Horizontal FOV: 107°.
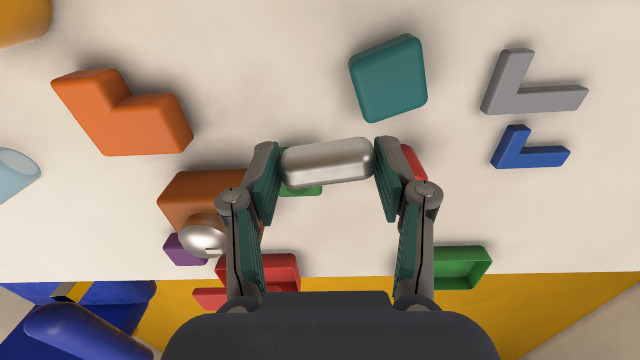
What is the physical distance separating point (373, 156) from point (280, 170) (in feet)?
0.163

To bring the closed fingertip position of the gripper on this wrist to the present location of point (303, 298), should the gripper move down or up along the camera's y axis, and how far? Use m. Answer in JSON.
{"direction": "down", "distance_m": 0.036}

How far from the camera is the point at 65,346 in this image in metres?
0.691

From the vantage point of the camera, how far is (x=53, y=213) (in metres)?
0.369

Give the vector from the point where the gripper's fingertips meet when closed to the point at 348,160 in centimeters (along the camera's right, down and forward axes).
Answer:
(1.1, -0.3, -1.4)

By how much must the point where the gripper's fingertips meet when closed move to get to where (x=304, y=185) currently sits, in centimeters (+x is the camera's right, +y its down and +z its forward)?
(-1.2, 1.0, -0.3)

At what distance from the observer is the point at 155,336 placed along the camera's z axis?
9.599 ft

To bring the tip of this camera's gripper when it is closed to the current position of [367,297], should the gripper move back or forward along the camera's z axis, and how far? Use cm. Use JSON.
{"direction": "back", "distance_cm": 7.7}

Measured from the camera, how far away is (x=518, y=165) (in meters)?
0.279

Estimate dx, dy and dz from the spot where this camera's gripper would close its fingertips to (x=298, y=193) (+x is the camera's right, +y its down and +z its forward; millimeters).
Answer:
(-29, 22, 142)

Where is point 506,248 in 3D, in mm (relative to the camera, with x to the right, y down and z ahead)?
(317, 116, 408)

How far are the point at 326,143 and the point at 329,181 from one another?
0.021m

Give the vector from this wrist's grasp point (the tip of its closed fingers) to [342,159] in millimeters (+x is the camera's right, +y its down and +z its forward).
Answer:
(8, -4, -14)

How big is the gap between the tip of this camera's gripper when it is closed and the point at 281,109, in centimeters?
14.6

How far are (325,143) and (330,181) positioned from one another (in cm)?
2.1

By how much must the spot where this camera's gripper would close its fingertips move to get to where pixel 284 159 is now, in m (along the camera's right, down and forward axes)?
(-0.023, -0.004, -0.007)

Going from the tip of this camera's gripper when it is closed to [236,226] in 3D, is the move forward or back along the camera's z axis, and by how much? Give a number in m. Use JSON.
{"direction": "back", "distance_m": 0.044}

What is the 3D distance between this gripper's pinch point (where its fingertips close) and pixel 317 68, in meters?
0.137

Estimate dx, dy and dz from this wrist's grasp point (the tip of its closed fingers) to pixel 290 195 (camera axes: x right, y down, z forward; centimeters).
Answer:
(-3.9, 2.5, 15.3)

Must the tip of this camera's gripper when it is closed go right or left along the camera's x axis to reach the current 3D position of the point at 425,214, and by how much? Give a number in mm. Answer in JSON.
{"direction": "right", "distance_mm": 39}
